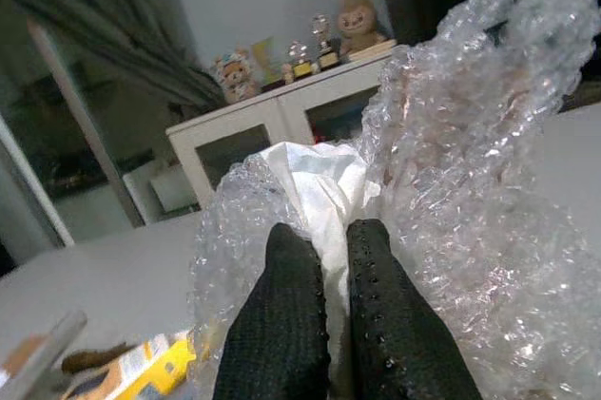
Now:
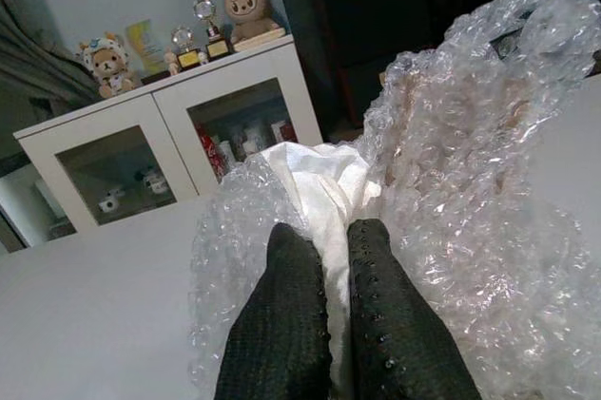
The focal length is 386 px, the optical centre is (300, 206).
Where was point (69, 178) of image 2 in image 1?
[203, 168]
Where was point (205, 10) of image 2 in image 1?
[319, 27]
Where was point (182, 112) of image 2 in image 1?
[300, 113]
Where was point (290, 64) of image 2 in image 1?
hidden
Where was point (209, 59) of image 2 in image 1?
[321, 69]
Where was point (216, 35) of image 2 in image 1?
[327, 48]
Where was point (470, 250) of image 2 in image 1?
moved
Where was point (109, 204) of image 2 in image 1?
hidden
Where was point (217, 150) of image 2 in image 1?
hidden
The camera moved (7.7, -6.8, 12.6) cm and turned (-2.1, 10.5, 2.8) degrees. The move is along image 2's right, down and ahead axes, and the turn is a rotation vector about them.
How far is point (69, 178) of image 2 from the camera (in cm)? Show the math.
Same point in image 1: (203, 168)
Lens distortion: small
With the camera's turn undone = (203, 168) rotated by (2.1, -10.5, -2.8) degrees = (120, 158)
Parallax in x = 120 - 69 = 51 px
Pixels from centre = 120 - 300 = -180 px
Depth = (focal length · move right - pixels from centre · move ahead) / parallax = (386 · 7.7 - (-180) · 12.6) / 51 = (2972.2 - (-2268)) / 51 = 5240.2 / 51 = 102.7 cm
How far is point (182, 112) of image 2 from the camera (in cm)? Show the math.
Same point in image 1: (300, 113)
Lens distortion: small
With the camera's turn undone = (300, 113) rotated by (2.1, -10.5, -2.8) degrees = (223, 98)
Parallax in x = 223 - 182 = 41 px
Pixels from centre = 223 - 300 = -77 px
Depth = (focal length · move right - pixels from centre · move ahead) / parallax = (386 · 7.7 - (-77) · 12.6) / 41 = (2972.2 - (-970.2)) / 41 = 3942.4 / 41 = 96.2 cm
